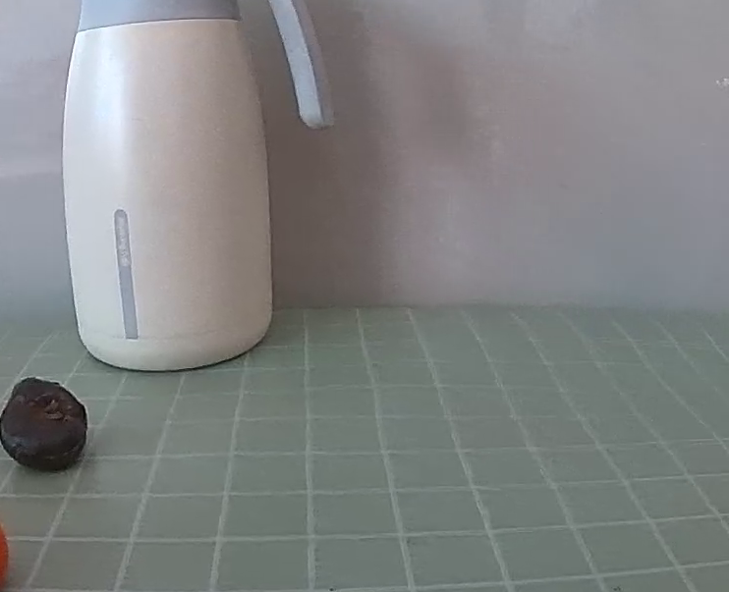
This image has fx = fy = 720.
Question: What distance separates the point at (95, 417) from the camera? Round it. Reply in plain English.
Answer: The point at (95, 417) sits about 15 inches away.

Question: What depth would a depth sensor at the camera report for the point at (529, 287)? Round it. Reply in plain English.
Answer: Maybe 23 inches.

Question: If you measured straight from the point at (133, 254) to the point at (175, 34) with a ruler, what would you get? Round it. Reply in plain English.
Answer: Somewhere around 5 inches.

Question: distance from camera to the point at (175, 34)? Round it. Reply in plain English.
Answer: It's roughly 15 inches from the lens.

Question: Estimate, in the real 3D scene, the distance from the point at (529, 287) to the point at (427, 424). Round it. Reply in plain English.
Answer: Straight line: 9 inches.

Question: From this vantage point, how far off is the point at (173, 324)? Round it. Reply in plain English.
Answer: Maybe 17 inches.

Question: please estimate depth for the point at (133, 254)
Round it. Reply in plain English.
Answer: Its depth is about 16 inches.

